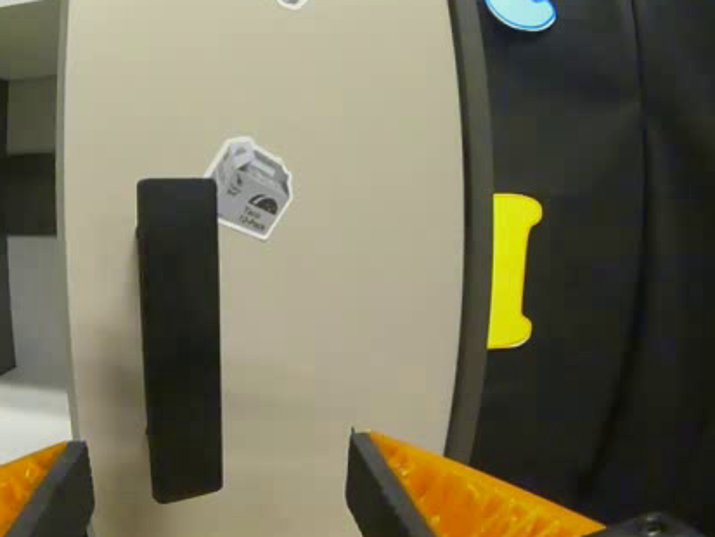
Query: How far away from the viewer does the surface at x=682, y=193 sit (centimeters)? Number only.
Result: 102.0
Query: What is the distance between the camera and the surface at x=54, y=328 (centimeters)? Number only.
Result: 62.1
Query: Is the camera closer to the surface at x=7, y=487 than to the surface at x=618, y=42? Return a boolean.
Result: True
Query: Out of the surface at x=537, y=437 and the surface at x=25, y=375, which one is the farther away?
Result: surface at x=537, y=437
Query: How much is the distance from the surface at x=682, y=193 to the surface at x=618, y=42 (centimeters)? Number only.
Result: 38.8
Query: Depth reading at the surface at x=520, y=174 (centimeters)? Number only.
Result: 106.2
